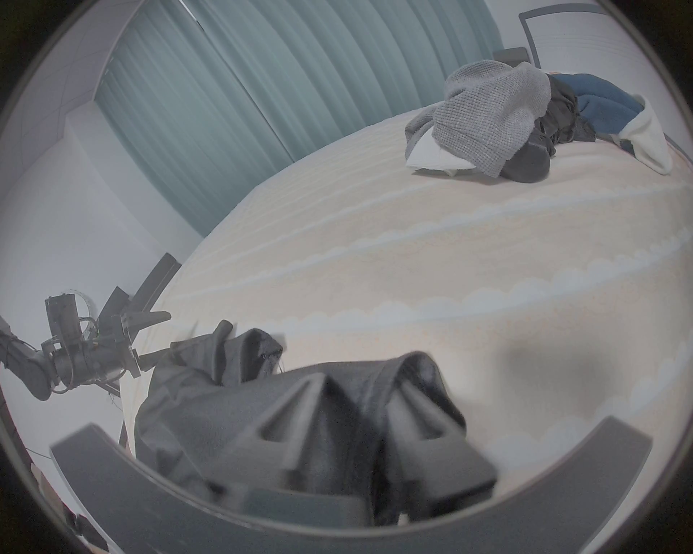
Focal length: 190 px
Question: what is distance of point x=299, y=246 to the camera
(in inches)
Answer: 9.1 in

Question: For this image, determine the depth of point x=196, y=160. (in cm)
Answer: 123.9 cm

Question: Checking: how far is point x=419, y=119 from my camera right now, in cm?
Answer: 23.4 cm

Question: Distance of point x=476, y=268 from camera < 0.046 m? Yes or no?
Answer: no

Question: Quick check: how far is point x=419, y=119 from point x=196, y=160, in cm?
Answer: 197.9 cm

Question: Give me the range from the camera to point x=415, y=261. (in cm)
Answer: 13.3 cm

